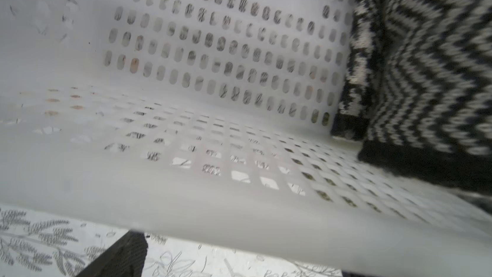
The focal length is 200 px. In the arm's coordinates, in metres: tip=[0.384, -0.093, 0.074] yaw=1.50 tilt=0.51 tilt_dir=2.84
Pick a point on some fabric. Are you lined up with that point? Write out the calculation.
Fabric: pixel (429, 97)
Spot straight below the gripper: (227, 193)
Error right in the image ≈ 0.089 m
Error up in the image ≈ 0.060 m
Image right, in the arm's axes = (cos(yaw), sin(yaw)) = (cos(1.50), sin(1.50)) = (0.071, 0.997)
Image up, in the arm's axes = (-sin(yaw), cos(yaw)) = (-0.997, 0.071)
Move = error right × image right + error up × image up = 0.089 × (0.071, 0.997) + 0.060 × (-0.997, 0.071) = (-0.054, 0.093) m
Goal = tip + move = (0.384, -0.093) + (-0.054, 0.093) = (0.330, 0.000) m
Distance to move = √((-0.054)² + 0.093²) = 0.108 m
Lined up (within 0.02 m)? 0.108 ≥ 0.02, so no
